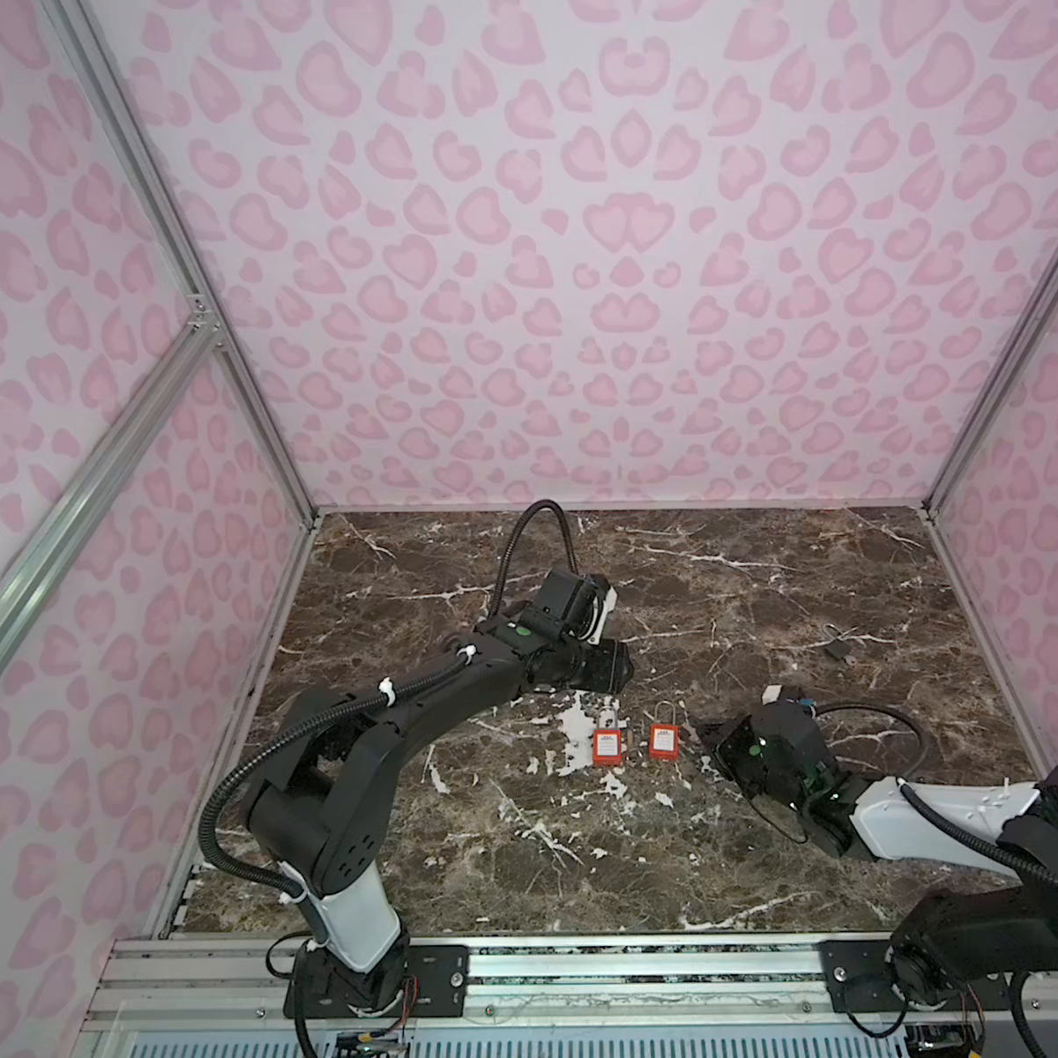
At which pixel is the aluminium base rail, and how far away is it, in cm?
(659, 985), 75.9 cm
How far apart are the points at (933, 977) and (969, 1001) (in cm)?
13.6
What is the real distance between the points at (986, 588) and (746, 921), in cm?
72.5
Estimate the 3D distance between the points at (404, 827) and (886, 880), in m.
0.614
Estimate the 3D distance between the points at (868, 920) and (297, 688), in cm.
83.7
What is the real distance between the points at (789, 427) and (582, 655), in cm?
61.5
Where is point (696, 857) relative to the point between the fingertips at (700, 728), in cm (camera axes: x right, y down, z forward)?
-1.7, 14.7, -6.6
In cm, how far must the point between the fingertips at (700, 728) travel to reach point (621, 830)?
17.0
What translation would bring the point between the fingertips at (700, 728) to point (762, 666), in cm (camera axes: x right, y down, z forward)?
11.4, -6.8, 11.1
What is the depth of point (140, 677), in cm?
83.6
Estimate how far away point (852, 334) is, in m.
1.010
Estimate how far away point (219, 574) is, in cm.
100.9
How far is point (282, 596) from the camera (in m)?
1.165
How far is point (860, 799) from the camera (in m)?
0.646
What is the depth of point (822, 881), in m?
0.818
